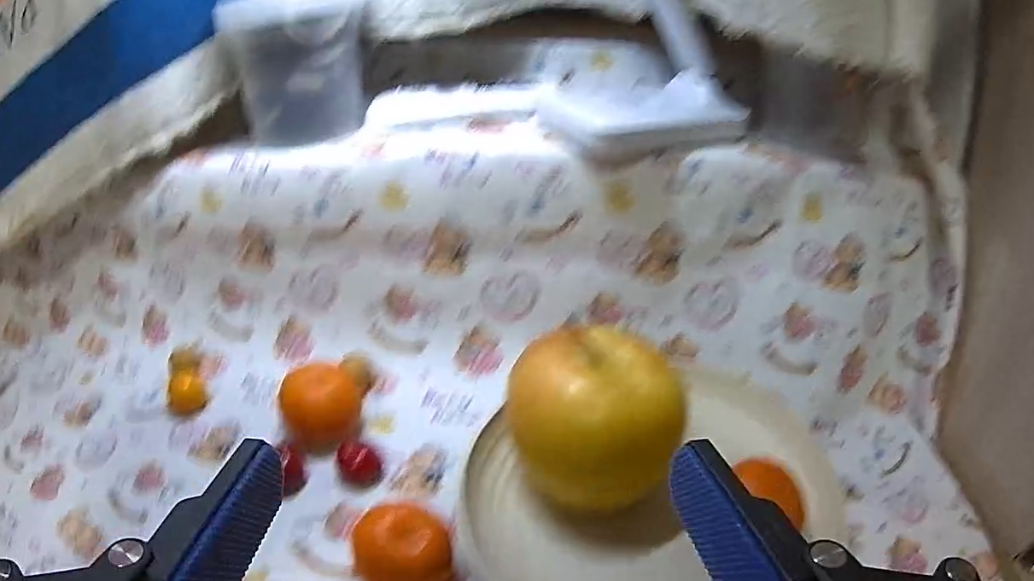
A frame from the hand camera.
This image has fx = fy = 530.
1. Estimate the big yellow apple near x=593, y=398's real width, not how big it looks in the image.
About 81 millimeters.
2. How far into the scene is the big yellow apple near x=593, y=398, counting from the camera?
About 212 millimeters.
